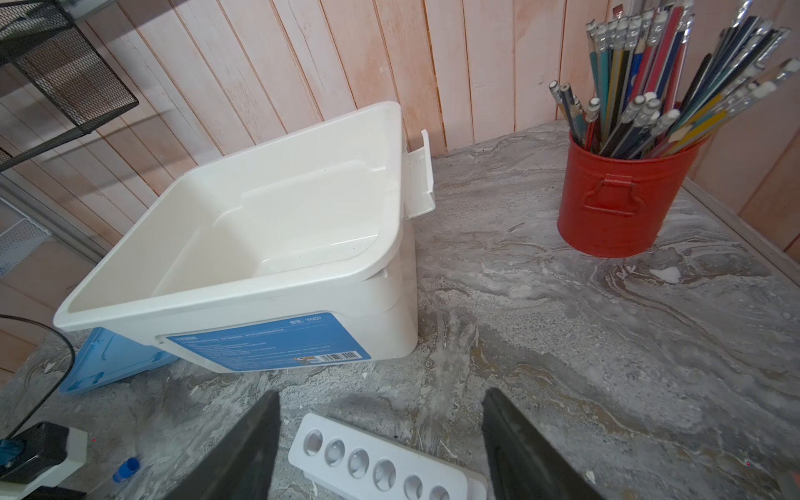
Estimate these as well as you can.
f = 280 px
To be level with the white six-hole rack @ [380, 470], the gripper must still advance 51 millimeters.
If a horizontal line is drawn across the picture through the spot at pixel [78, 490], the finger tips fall above it.
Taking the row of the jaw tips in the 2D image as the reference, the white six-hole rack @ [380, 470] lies below it.
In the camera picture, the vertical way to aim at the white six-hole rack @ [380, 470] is down.
